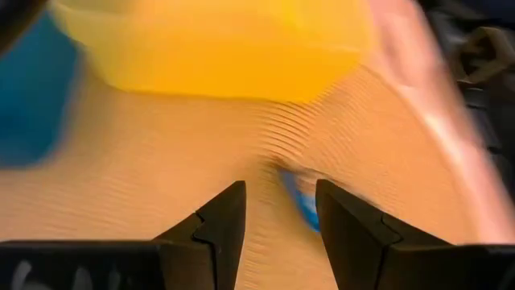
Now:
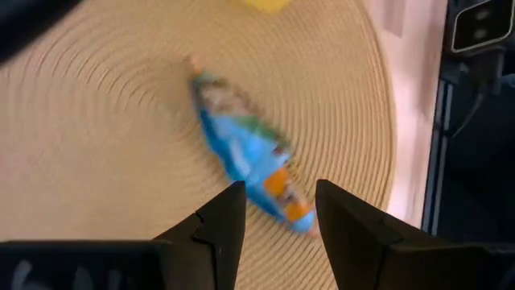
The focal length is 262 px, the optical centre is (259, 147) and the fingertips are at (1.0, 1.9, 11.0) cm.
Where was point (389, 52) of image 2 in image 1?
[411, 100]
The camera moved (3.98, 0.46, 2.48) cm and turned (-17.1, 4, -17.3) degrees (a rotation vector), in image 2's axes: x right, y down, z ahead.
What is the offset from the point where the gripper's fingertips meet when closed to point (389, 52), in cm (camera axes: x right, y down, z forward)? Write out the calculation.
Same point in image 1: (411, 100)
Lens distortion: small
With the camera's turn undone = (411, 100) rotated by (17.1, -4, 17.3) degrees = (417, 66)
Parallax in x = 417 − 389 = 28 px
Pixels from centre = 417 − 259 = 158 px
Depth = (focal length × move right − pixels from centre × move ahead) ÷ parallax = (262 × 3.98 − 158 × 2.48) ÷ 28 = (1042.76 − 391.84) ÷ 28 = 650.92 ÷ 28 = 23.2 cm
Right of the camera ≈ 11.7 cm
Down from the camera ≈ -8.5 cm
From the fingertips = (right, down, depth) − fingertips = (11.7, -8.5, 23.2) − (1.0, 1.9, 11.0) = (10.7, -10.4, 12.2) cm
Between the fingers? no
